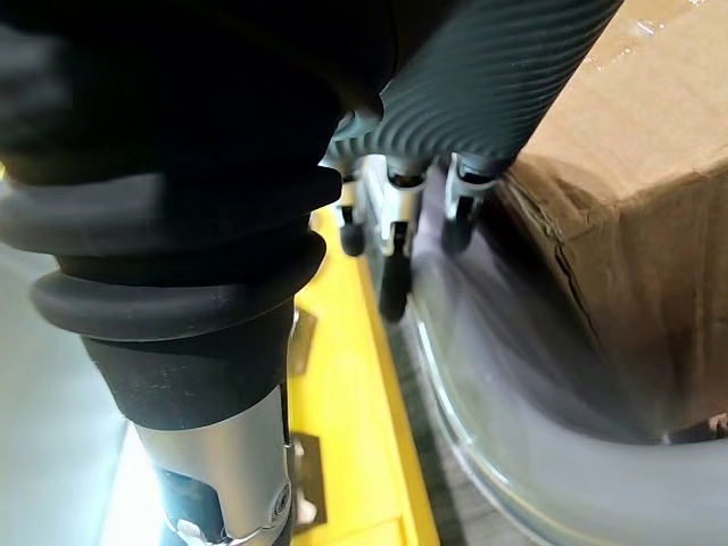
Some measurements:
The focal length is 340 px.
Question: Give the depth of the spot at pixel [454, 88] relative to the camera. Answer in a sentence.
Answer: From the viewpoint of this photo, the spot at pixel [454, 88] is 75 mm away.

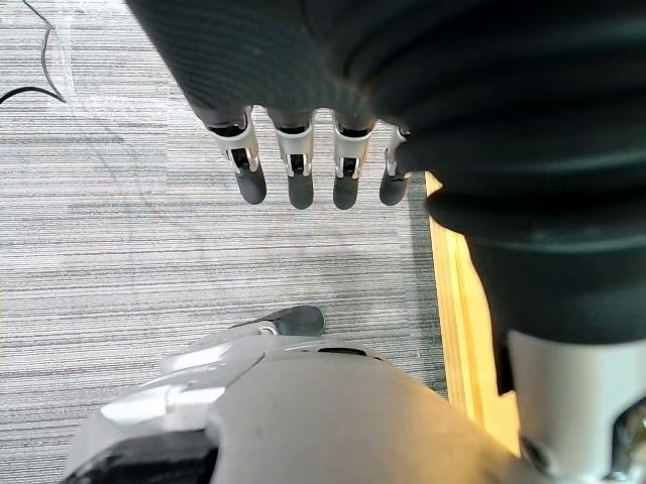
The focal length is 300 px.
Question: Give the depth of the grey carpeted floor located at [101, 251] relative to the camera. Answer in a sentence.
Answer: From the viewpoint of this photo, the grey carpeted floor located at [101, 251] is 567 mm away.

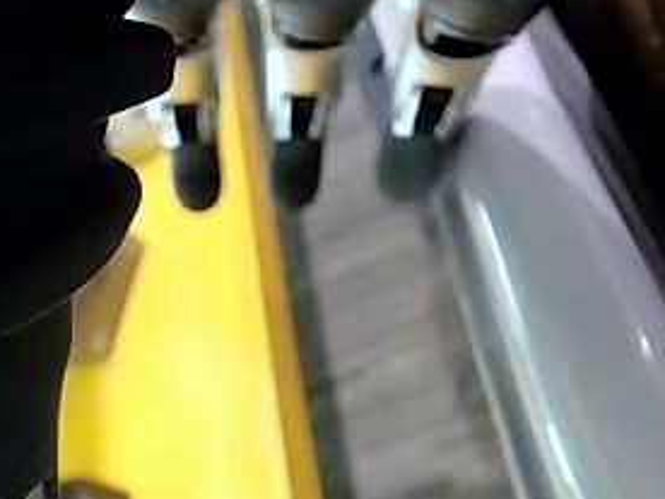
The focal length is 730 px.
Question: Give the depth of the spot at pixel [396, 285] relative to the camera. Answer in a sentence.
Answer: From the viewpoint of this photo, the spot at pixel [396, 285] is 762 mm away.

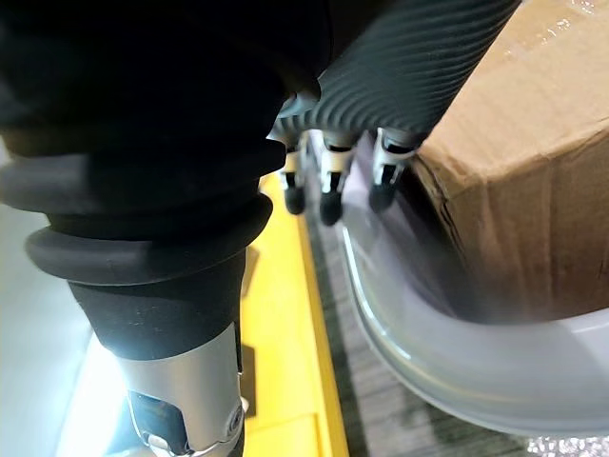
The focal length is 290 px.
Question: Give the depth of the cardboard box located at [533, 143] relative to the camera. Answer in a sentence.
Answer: From the viewpoint of this photo, the cardboard box located at [533, 143] is 117 mm away.

